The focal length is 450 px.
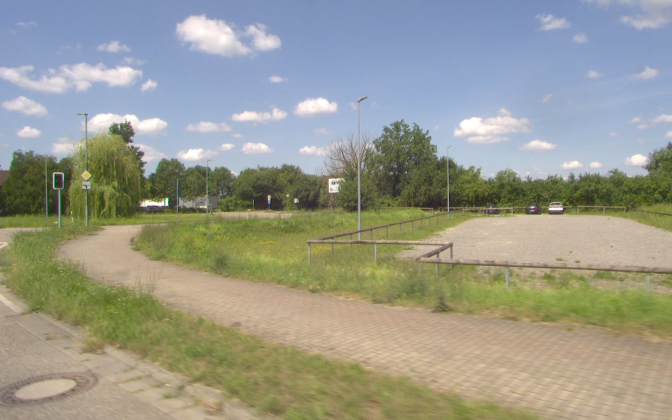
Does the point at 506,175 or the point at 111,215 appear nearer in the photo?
the point at 111,215

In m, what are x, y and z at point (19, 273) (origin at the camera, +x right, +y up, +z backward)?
(-5.95, -1.15, -8.78)

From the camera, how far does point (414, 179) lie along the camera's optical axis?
72907mm

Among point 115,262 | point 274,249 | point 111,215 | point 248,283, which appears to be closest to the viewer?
point 248,283

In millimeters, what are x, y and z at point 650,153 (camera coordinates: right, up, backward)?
(45770, 7850, -64740)

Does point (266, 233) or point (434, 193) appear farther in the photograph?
point (434, 193)

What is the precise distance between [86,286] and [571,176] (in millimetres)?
67591

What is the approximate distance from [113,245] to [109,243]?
635 millimetres

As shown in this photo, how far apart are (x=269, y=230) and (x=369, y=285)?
1004 inches

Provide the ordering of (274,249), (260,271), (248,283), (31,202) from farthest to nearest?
(31,202), (274,249), (260,271), (248,283)

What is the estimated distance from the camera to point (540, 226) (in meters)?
37.4

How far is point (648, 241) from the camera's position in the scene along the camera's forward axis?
24.3 metres

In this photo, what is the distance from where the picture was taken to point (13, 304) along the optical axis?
7.46m

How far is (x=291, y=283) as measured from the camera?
368 inches

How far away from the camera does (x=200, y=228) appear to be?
28624 millimetres

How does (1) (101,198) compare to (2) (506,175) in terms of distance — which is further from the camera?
(2) (506,175)

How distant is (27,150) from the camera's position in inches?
2551

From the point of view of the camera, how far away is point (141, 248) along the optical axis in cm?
1707

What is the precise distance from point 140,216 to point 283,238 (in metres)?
28.5

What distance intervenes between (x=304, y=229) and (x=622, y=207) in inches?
1891

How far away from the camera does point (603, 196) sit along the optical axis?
2386 inches

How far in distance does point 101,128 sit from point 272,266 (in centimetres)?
4633

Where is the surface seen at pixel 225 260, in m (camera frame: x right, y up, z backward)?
(-2.78, -1.22, -11.57)
